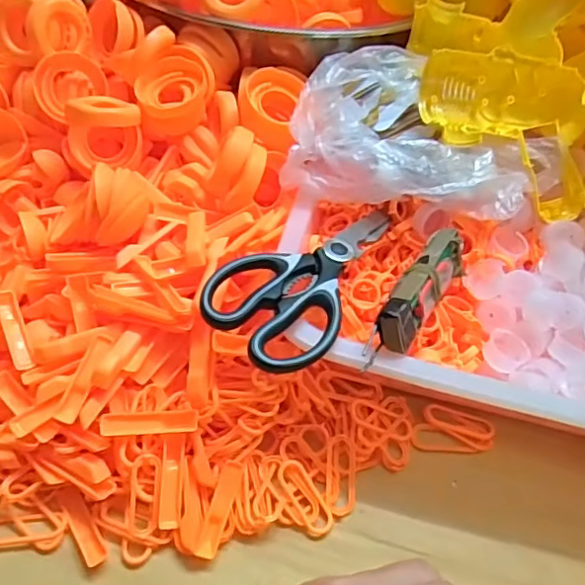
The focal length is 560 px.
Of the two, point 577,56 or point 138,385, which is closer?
point 138,385

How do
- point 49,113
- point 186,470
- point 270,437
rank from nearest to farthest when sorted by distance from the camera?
point 186,470
point 270,437
point 49,113

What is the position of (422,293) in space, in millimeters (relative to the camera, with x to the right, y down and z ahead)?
(85, 1, 370)

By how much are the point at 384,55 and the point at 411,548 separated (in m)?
0.370

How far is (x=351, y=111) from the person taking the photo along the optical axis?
1.523 ft

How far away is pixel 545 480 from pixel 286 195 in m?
0.291

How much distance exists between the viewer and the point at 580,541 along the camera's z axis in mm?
385

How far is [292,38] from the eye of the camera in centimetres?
52.7

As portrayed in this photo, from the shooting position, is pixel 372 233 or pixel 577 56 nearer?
pixel 372 233

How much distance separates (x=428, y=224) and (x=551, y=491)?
215mm

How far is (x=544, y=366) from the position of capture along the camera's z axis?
39.2 centimetres

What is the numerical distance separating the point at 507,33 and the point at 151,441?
0.429 metres

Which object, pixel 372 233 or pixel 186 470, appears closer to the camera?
pixel 186 470

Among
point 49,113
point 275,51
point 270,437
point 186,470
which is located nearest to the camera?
point 186,470

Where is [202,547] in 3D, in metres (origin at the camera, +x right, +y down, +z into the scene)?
(-0.059, 0.167, 0.369)

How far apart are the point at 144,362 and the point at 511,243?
0.972 feet

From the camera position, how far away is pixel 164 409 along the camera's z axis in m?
0.397

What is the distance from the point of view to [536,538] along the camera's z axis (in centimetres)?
38.4

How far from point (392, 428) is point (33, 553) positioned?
262 millimetres

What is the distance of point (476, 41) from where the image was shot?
1.572ft

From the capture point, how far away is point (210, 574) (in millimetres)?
371

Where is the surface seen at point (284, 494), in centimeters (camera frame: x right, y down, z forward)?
(-0.6, 14.0, 38.9)

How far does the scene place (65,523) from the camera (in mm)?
381
